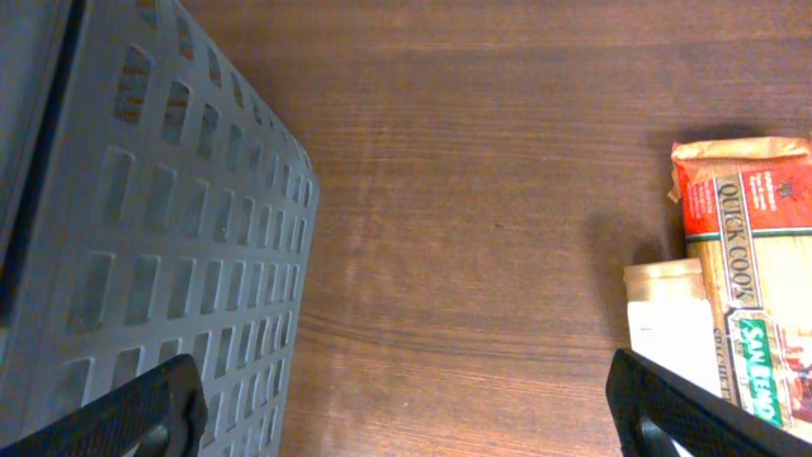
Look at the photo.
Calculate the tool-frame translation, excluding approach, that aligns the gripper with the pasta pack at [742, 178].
Right by 23.7cm and down by 2.2cm.
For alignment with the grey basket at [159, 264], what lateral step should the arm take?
Left by 10.3cm.
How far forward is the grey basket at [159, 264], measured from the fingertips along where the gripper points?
~7.6cm.
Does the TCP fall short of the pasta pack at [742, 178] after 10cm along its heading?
Yes.
